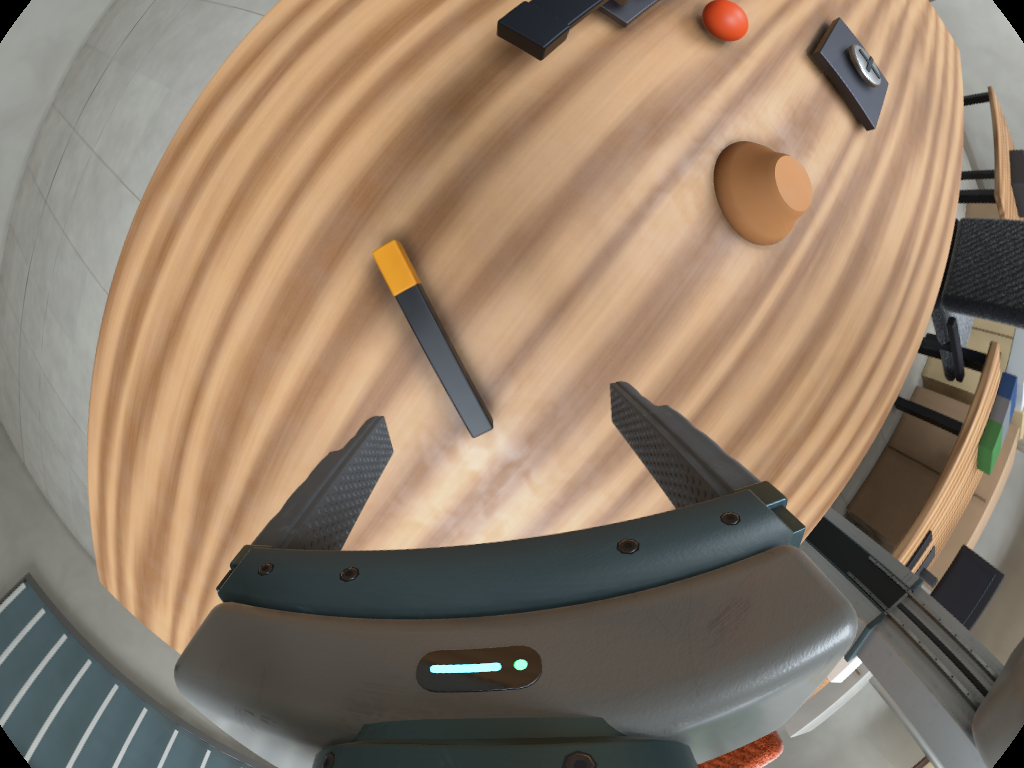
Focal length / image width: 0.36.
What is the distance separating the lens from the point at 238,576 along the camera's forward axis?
0.063 metres

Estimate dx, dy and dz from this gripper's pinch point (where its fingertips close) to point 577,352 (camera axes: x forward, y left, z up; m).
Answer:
(0.104, -0.063, 0.047)

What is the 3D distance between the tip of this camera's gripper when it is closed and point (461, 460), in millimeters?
136

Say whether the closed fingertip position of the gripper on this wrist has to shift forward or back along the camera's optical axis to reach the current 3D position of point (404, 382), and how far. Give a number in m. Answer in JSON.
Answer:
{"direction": "forward", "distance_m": 0.099}

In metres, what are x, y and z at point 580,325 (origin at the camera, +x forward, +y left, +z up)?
(0.305, -0.057, 0.049)

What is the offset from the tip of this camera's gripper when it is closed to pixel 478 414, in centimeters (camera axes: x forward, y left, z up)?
(8.8, 1.9, -0.4)

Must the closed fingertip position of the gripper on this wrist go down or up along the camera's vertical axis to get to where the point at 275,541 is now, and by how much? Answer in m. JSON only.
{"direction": "down", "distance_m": 0.030}

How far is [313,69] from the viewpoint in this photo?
0.222 meters

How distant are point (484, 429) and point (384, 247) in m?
0.164

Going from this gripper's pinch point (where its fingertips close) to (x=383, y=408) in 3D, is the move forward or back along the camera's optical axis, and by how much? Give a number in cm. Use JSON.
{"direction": "forward", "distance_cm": 10.4}

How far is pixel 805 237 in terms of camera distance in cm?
29.6

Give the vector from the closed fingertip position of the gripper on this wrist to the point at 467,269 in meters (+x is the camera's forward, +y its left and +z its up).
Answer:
(0.079, 0.028, 0.112)

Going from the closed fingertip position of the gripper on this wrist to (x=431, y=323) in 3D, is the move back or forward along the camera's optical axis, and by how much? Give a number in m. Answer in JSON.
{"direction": "forward", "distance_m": 0.067}

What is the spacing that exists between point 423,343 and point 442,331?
0.017m

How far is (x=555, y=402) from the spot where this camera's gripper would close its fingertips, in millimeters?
123

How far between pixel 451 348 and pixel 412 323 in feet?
0.118

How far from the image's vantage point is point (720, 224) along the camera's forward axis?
28.9 centimetres

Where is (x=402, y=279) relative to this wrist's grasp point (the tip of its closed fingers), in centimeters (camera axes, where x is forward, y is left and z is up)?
(5.6, 7.5, 9.8)

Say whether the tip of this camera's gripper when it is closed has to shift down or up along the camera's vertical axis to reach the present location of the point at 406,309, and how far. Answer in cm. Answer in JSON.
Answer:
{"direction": "up", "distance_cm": 7.6}

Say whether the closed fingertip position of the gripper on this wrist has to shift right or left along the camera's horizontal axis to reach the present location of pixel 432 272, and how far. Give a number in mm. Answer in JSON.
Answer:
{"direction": "left", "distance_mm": 56}
